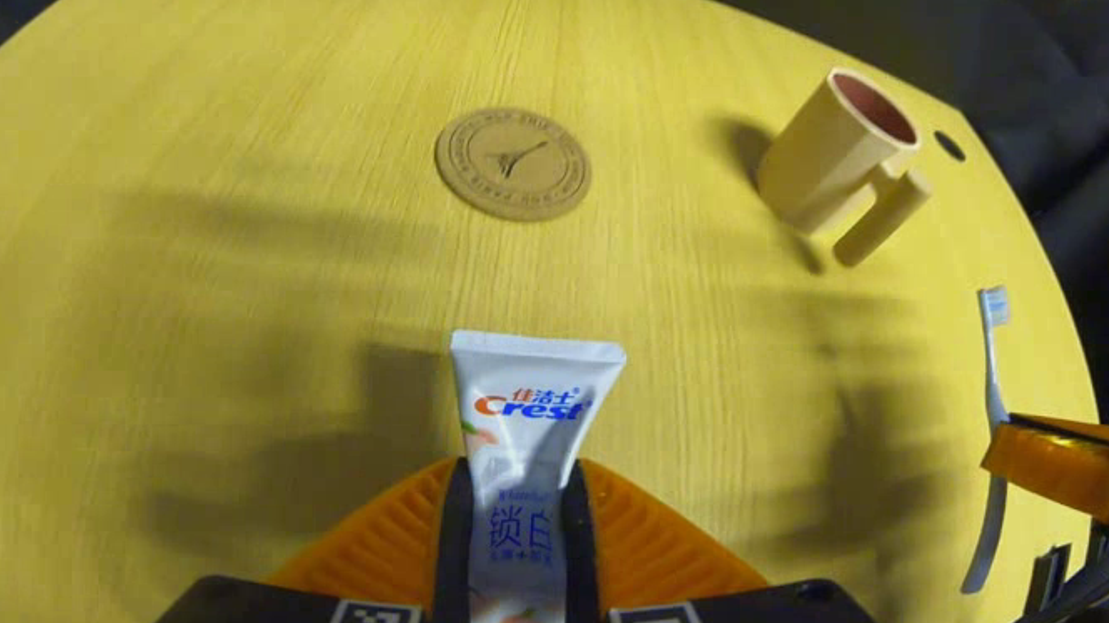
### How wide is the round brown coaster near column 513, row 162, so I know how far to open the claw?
9.0 centimeters

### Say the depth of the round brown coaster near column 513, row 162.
30.3 centimeters

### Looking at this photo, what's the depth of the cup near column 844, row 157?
27.7 centimeters

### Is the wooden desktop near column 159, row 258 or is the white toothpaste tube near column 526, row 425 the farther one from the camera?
the wooden desktop

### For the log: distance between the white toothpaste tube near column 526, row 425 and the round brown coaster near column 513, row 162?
20.5 centimeters

